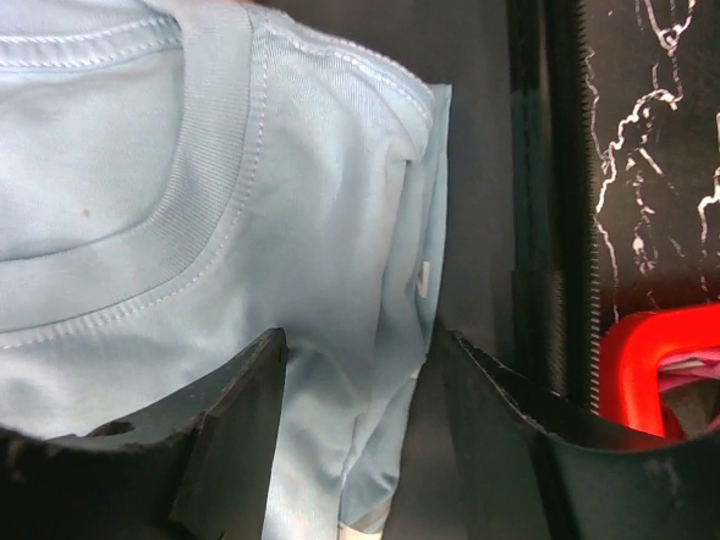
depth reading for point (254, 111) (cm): 16.4
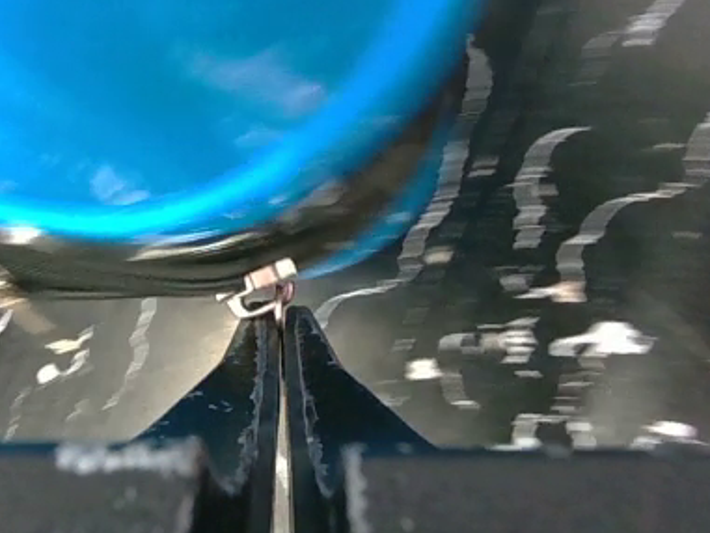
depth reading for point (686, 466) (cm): 3.6
